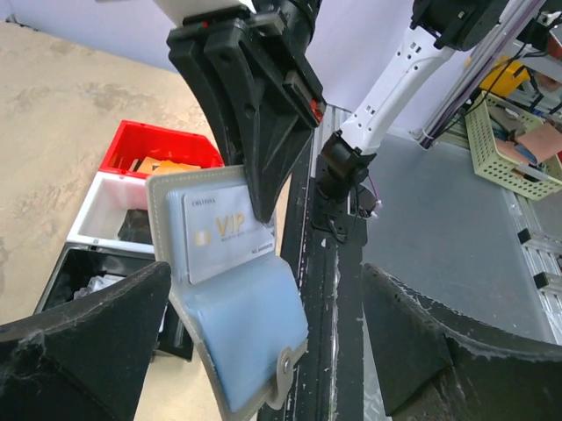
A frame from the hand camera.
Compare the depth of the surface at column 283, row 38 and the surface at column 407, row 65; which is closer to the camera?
The surface at column 283, row 38.
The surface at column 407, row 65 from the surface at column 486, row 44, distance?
About 35.6 centimetres.
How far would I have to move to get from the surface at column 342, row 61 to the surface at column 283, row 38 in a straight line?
About 66.1 centimetres.
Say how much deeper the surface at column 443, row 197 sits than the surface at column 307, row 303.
About 23.8 centimetres.
